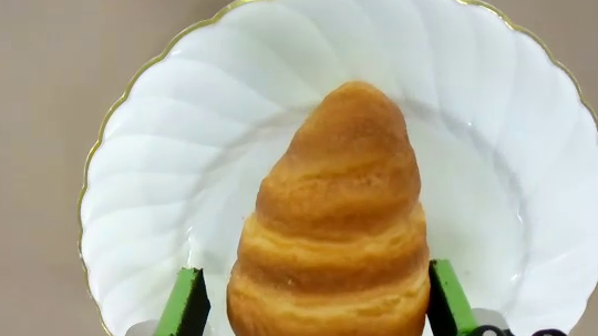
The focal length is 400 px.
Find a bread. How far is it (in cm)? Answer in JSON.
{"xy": [330, 245], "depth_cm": 11.0}
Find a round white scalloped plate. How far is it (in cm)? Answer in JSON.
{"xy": [274, 57], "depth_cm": 12.0}
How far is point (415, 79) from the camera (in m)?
0.121
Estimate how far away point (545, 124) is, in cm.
12.1
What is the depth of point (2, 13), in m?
0.129
